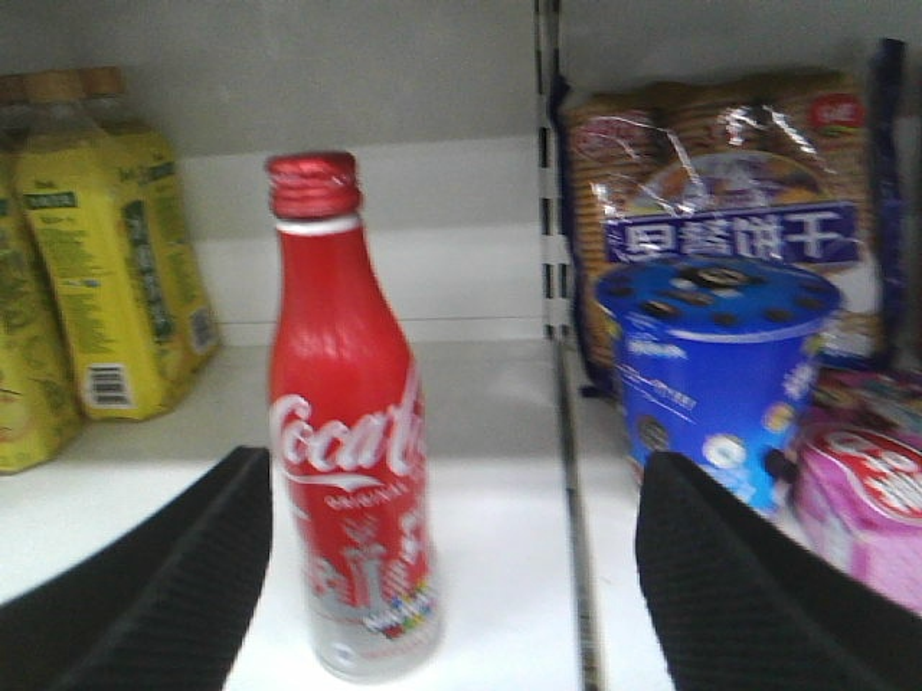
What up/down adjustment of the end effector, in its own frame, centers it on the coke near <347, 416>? down: 3.7 cm
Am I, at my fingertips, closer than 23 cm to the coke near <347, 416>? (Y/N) Y
